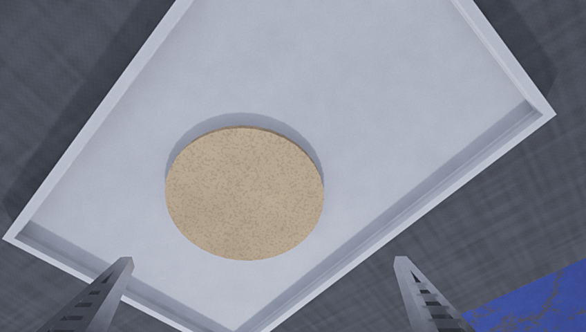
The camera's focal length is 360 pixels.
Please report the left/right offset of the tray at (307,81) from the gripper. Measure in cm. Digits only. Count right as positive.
+2

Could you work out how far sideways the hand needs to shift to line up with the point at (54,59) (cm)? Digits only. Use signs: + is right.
-10

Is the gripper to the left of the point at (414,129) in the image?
Yes

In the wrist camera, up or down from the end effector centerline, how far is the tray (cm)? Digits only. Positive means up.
+6

